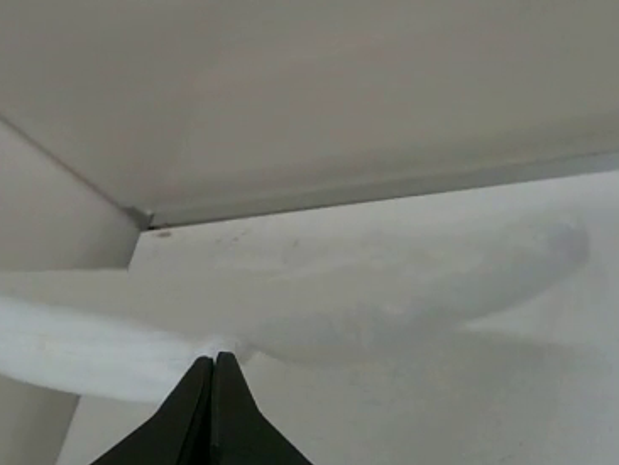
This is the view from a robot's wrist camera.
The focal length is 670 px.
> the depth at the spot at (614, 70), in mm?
I'd say 558 millimetres.
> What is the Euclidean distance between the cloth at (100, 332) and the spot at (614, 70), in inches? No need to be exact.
18 inches or so.
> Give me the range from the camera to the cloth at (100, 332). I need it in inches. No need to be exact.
That's 12 inches.
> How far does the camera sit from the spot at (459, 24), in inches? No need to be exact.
The camera is 22 inches from the spot at (459, 24).
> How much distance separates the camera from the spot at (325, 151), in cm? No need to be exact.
Roughly 75 centimetres.
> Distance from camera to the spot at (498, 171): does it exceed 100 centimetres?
no
